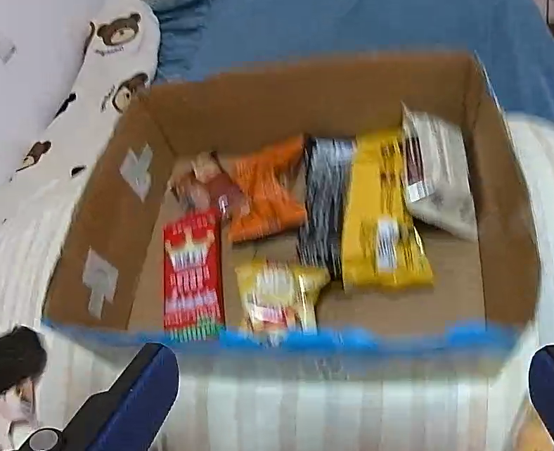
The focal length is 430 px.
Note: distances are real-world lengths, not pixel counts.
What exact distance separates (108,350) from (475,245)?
33.1cm

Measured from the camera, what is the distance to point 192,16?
1563 millimetres

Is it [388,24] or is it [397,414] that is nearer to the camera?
[397,414]

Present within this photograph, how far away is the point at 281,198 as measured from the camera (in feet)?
1.354

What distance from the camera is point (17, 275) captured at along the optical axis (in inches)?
20.36

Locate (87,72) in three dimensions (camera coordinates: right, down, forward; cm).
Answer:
(-70.3, -53.8, 140.7)

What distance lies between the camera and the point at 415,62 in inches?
14.64

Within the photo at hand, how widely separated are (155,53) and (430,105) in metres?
1.313

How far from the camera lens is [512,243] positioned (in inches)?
10.72

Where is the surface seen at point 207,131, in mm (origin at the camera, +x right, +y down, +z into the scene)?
(-80, -103, 478)

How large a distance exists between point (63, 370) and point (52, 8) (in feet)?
4.907

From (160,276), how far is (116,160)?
5.14 inches

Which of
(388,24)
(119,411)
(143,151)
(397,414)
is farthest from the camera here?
(388,24)

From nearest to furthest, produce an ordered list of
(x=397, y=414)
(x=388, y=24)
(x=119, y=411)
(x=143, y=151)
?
(x=119, y=411) < (x=397, y=414) < (x=143, y=151) < (x=388, y=24)

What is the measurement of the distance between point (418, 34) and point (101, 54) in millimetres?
1107

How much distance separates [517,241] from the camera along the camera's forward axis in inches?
10.36

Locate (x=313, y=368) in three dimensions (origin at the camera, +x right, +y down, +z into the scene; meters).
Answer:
(0.025, 0.104, 0.308)

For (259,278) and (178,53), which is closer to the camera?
(259,278)

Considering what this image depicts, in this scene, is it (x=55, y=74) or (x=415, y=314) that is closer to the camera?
(x=415, y=314)

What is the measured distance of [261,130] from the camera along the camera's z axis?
467 millimetres

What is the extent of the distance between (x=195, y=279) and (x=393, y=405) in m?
0.213

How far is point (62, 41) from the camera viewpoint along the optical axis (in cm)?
143.2

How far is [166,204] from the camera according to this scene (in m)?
0.489
